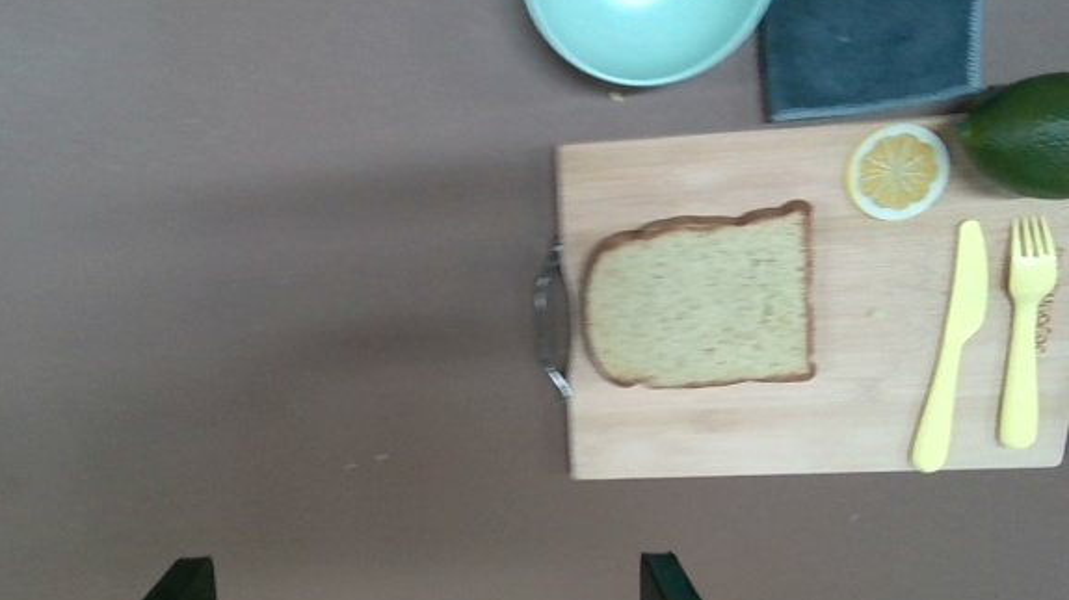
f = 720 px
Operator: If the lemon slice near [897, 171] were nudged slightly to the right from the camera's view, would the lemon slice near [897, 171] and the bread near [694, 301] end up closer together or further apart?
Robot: further apart
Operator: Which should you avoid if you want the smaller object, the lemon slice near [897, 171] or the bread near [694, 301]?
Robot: the bread
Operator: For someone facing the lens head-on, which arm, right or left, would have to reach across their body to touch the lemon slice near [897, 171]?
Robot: right
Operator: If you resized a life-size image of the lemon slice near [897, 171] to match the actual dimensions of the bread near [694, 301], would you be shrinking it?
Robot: no
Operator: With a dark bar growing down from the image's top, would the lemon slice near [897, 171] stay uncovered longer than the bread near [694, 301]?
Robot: no
